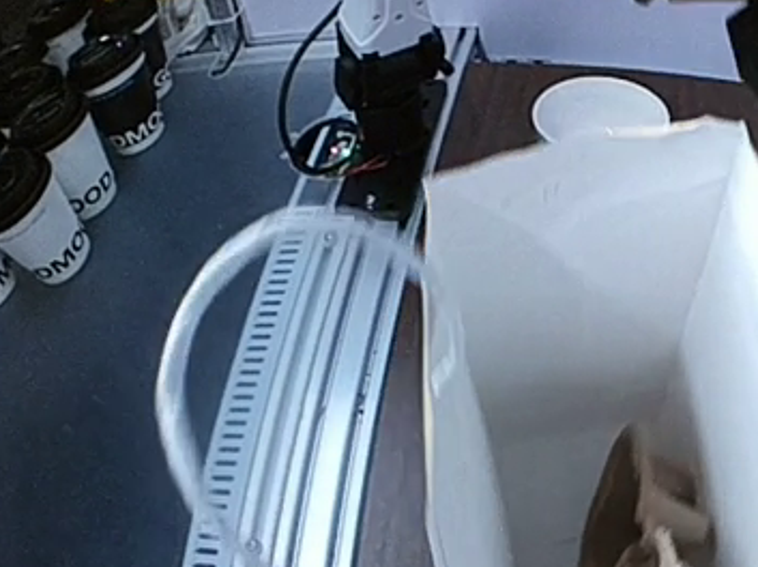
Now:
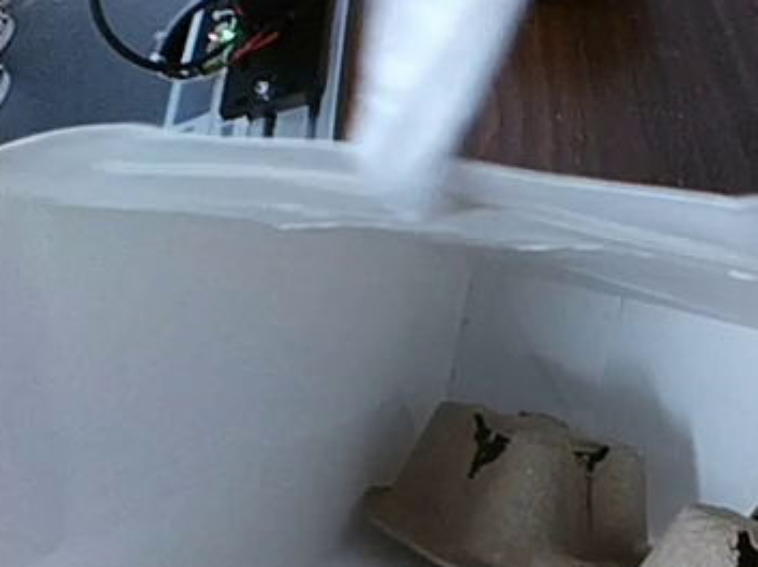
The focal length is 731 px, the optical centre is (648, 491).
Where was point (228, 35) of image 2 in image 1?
[346, 152]
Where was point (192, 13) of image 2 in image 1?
[320, 126]
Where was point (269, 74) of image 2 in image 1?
[376, 190]
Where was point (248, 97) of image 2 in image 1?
[357, 203]
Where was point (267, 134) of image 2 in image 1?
[365, 234]
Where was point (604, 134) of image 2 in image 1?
hidden
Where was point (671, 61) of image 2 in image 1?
hidden
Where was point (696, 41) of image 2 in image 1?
hidden
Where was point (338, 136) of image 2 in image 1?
[416, 249]
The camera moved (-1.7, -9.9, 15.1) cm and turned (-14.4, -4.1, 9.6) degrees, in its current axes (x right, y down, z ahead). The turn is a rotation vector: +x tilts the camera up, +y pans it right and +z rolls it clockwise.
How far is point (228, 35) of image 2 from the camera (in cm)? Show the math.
Match in image 1: (346, 152)
Lens distortion: too large to triangulate
Depth by eye ≈ 37.3 cm
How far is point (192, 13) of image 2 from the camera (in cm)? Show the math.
Match in image 1: (320, 126)
Lens distortion: too large to triangulate
Depth by eye ≈ 38.0 cm
